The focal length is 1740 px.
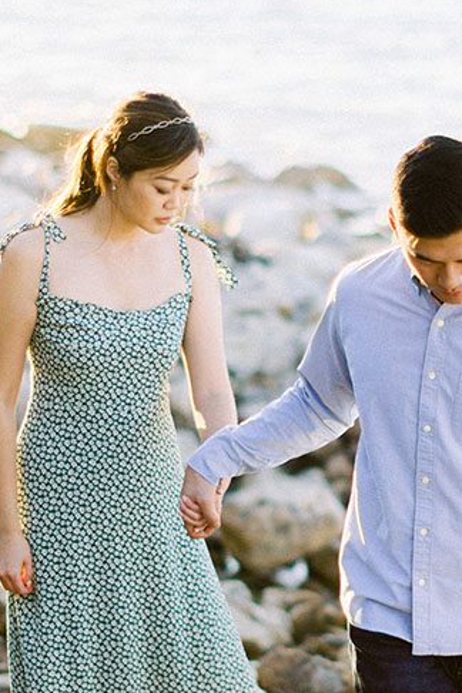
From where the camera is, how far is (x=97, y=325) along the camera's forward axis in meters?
3.78

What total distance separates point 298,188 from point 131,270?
14854mm

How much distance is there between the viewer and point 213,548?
7554 mm

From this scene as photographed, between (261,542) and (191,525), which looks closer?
(191,525)

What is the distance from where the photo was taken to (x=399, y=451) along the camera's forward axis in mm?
3320

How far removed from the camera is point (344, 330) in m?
3.43

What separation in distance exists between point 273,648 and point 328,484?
166cm

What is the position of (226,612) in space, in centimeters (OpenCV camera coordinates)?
(-1, 62, 405)

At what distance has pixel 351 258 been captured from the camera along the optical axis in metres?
13.6

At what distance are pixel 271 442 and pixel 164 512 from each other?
0.36 m

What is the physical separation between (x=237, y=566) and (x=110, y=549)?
368 cm

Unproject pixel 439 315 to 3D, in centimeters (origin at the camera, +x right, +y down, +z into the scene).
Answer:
(39, -6, 327)

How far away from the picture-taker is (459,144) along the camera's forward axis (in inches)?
124

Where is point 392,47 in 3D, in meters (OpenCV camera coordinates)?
(2.74, -5.02, 29.98)

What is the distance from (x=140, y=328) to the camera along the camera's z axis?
382 centimetres

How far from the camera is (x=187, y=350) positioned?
400cm

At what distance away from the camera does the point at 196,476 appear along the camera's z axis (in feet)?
12.4

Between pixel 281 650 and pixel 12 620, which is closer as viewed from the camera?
pixel 12 620

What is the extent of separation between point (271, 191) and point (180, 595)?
44.6 ft

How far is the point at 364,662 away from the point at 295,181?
51.5 ft
